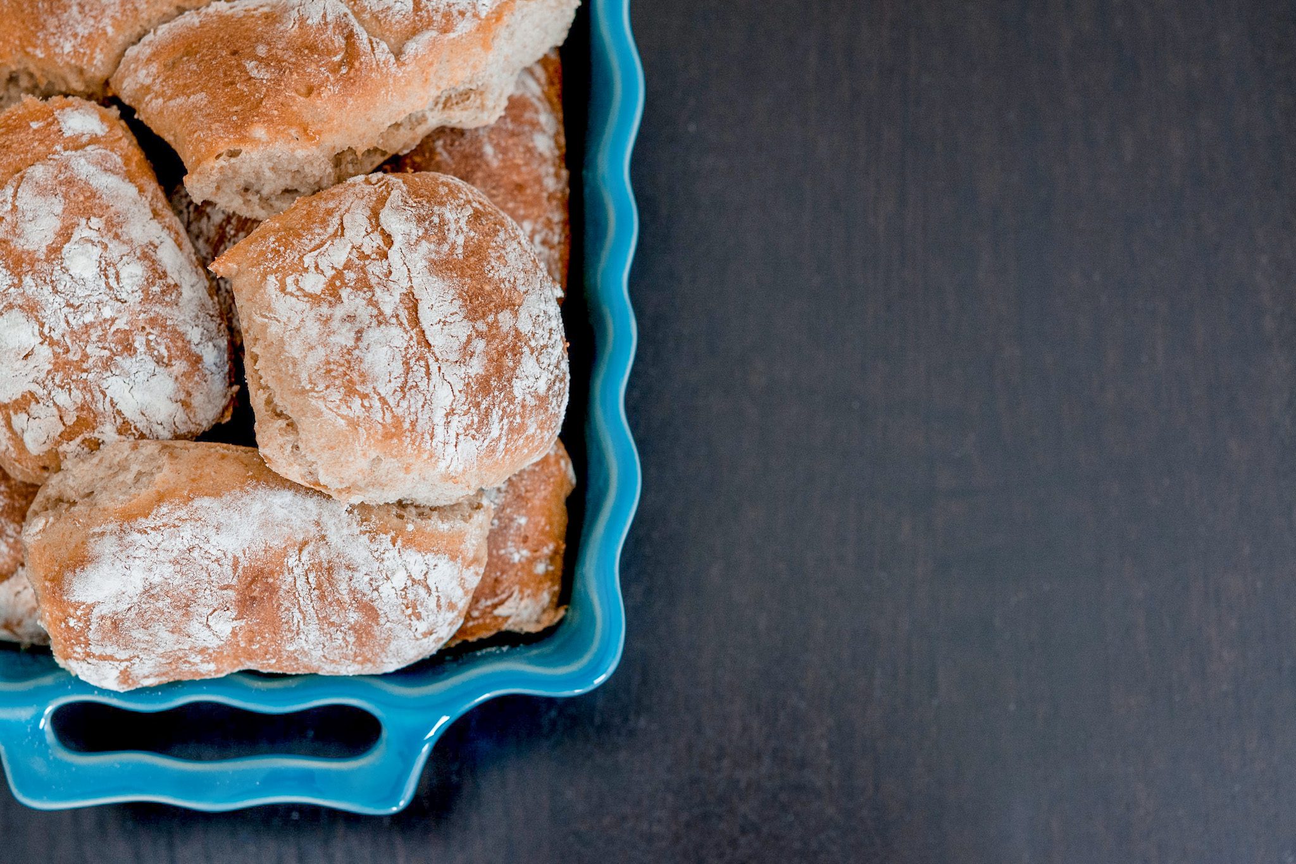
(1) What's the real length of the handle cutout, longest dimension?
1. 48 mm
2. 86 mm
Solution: 2
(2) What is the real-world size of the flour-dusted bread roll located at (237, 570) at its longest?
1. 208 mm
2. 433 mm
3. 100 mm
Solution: 3
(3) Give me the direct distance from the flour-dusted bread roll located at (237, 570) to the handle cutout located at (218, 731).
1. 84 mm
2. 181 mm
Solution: 1
